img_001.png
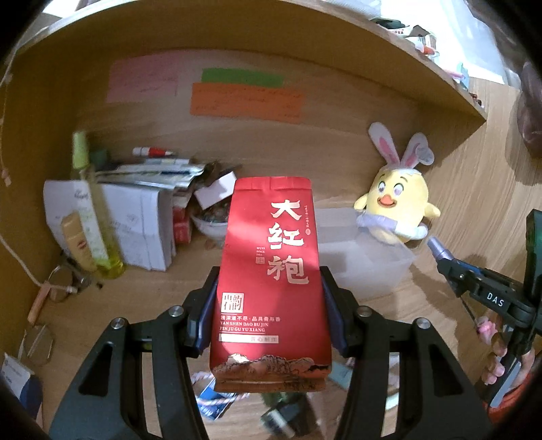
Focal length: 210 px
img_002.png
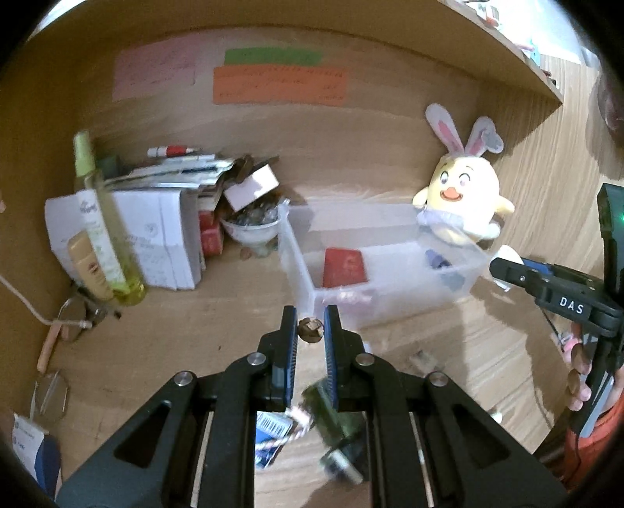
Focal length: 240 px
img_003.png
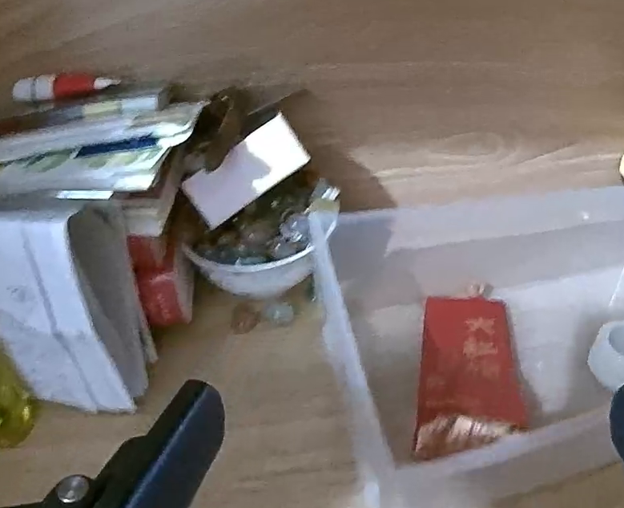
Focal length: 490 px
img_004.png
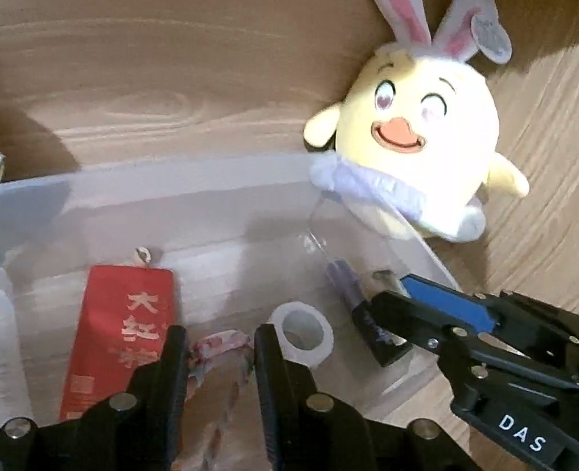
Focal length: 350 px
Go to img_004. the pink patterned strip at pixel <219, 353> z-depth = 12.5 cm
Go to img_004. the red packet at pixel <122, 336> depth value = 16.5 cm
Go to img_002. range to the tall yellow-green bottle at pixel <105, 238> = 19.1 cm
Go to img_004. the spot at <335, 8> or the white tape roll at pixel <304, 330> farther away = the spot at <335, 8>
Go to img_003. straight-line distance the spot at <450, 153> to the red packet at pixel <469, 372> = 19.1 cm
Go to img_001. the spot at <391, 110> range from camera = 38.8 cm
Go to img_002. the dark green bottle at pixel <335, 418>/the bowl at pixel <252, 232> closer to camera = the dark green bottle
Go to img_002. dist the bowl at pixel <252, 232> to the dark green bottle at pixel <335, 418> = 25.2 cm
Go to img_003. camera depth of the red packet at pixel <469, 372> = 25.7 cm
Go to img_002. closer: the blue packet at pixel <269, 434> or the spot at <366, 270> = the blue packet at pixel <269, 434>
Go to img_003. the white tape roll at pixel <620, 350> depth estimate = 25.0 cm
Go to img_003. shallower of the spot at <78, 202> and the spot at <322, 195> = the spot at <78, 202>
